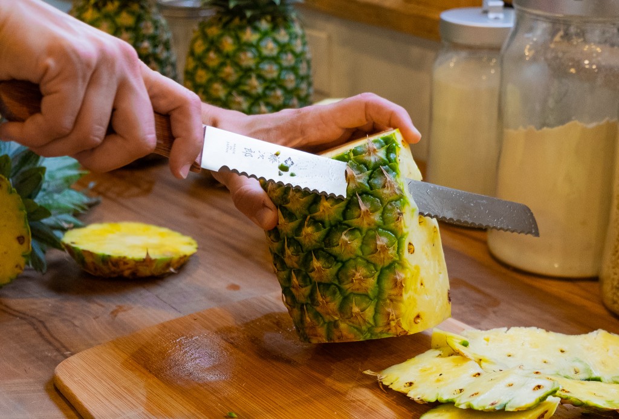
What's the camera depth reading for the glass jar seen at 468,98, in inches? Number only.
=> 46.7
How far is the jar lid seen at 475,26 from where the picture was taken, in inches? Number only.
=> 45.0
